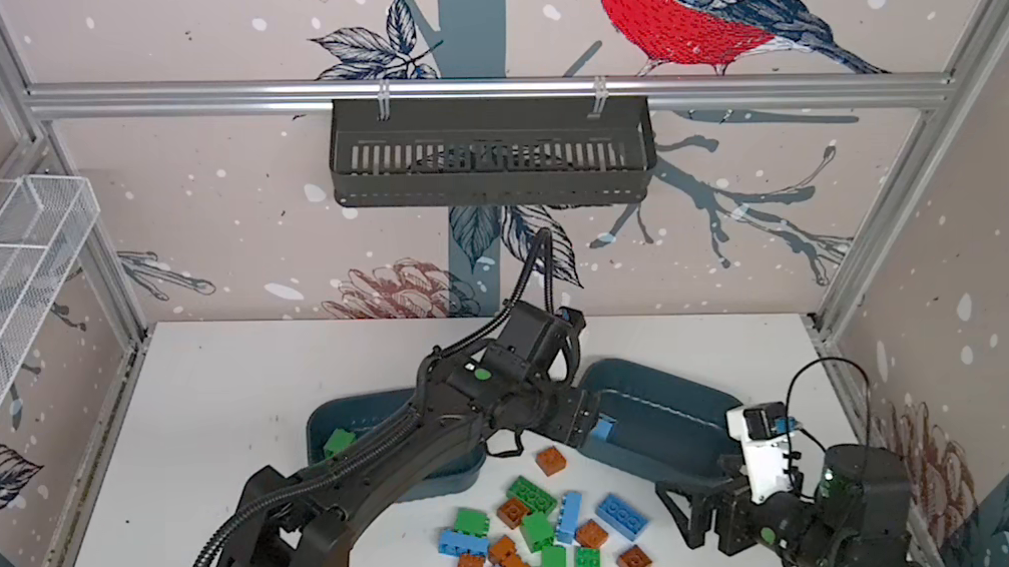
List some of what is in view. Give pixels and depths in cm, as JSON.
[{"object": "black hanging wire basket", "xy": [438, 151], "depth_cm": 110.2}]
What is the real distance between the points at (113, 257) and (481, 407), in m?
0.811
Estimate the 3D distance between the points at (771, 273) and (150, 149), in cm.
100.2
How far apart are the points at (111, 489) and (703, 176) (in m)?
0.987
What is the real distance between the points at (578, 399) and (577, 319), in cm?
9.5
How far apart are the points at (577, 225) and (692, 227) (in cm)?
18.5
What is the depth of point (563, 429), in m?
0.822
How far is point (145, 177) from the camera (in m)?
1.080
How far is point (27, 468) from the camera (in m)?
0.993
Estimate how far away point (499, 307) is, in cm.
127.5
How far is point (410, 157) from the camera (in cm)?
110.1
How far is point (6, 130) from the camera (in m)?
0.969
